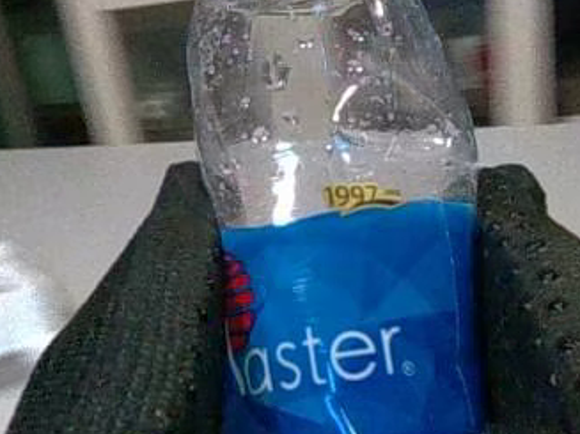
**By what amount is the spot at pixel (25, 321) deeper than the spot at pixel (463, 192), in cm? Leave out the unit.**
29.8

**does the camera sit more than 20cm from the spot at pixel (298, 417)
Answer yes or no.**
No.

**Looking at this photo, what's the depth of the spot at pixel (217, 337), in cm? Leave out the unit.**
7.6

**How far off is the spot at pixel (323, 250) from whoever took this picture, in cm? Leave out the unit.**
7.7

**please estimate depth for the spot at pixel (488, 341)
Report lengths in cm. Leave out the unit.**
8.0

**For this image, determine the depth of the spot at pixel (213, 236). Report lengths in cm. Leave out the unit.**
8.3

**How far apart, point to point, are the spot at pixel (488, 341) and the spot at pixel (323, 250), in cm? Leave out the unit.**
2.1

